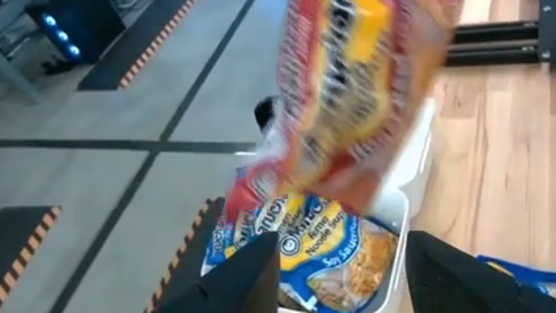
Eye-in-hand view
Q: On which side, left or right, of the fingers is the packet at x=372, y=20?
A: right
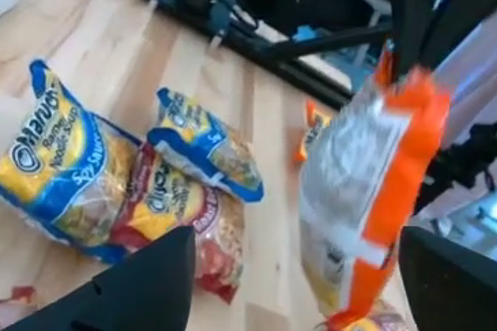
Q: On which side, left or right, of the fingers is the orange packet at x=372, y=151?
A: right
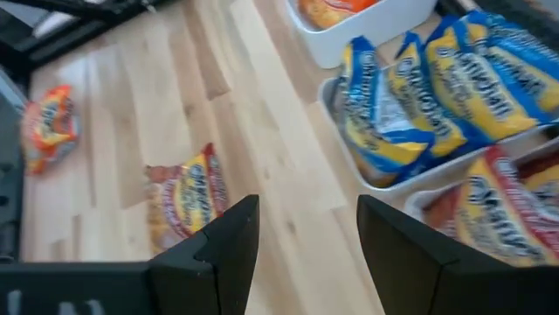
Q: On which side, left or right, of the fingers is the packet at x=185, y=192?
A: left
